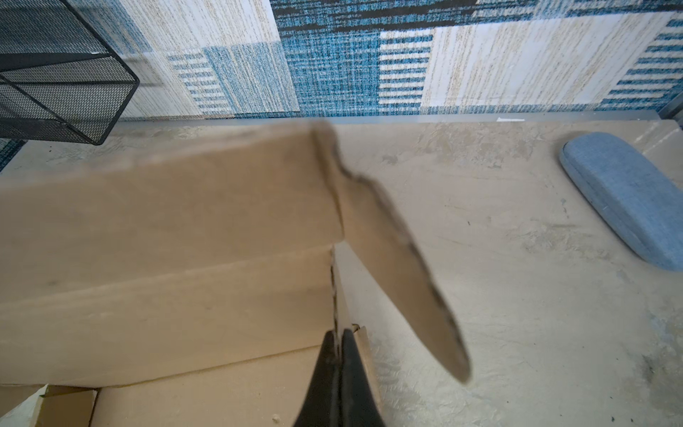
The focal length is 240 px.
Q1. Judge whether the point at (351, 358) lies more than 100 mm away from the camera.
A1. No.

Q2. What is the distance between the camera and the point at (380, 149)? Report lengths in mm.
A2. 362

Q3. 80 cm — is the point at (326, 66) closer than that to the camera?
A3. Yes.

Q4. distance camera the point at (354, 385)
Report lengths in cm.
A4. 6.6

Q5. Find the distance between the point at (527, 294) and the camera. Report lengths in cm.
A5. 25.0

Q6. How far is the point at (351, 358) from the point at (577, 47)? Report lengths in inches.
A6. 17.6

